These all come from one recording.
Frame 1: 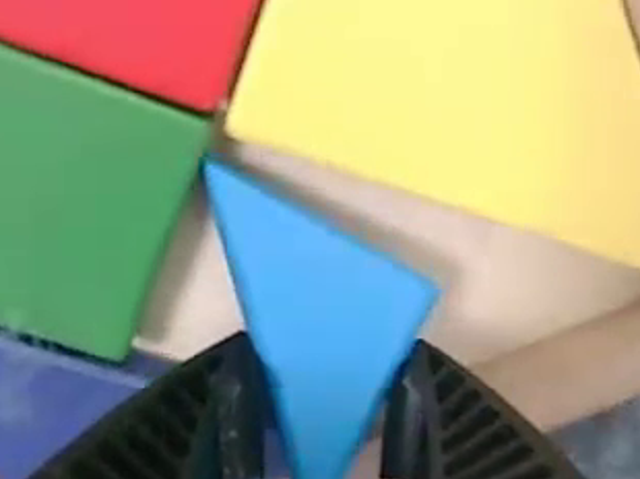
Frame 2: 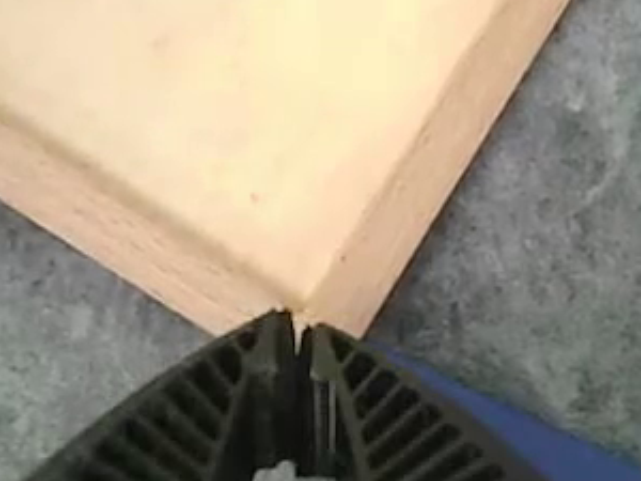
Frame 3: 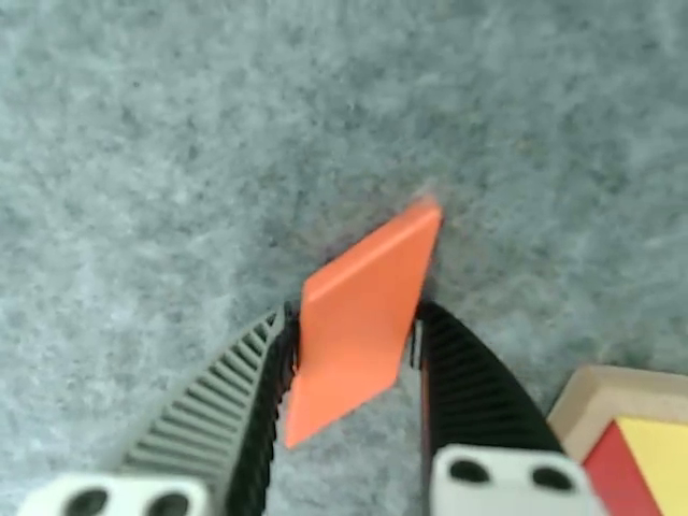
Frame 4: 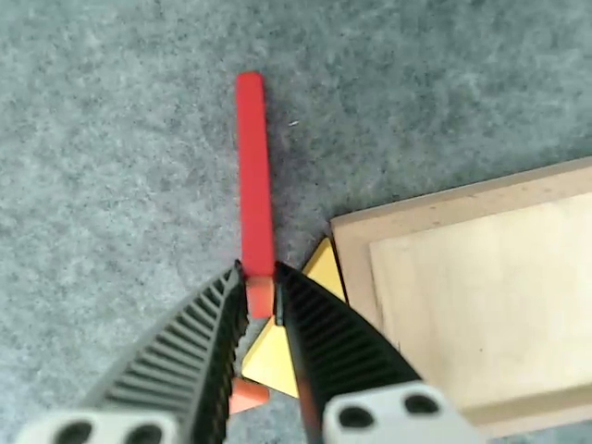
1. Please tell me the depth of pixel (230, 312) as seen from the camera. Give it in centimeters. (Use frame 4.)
I'd estimate 10.1 cm.
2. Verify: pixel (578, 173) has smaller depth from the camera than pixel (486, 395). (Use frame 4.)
yes
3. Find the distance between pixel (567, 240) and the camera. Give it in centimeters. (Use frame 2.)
Somewhere near 16.6 cm.
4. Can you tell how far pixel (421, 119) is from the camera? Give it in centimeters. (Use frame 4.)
Its depth is about 12.5 cm.
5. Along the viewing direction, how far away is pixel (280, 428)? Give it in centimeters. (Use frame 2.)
Around 11.4 cm.
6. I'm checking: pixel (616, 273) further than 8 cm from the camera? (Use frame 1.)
yes
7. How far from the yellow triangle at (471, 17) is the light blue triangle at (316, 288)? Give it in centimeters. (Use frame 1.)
It's about 3.9 cm.
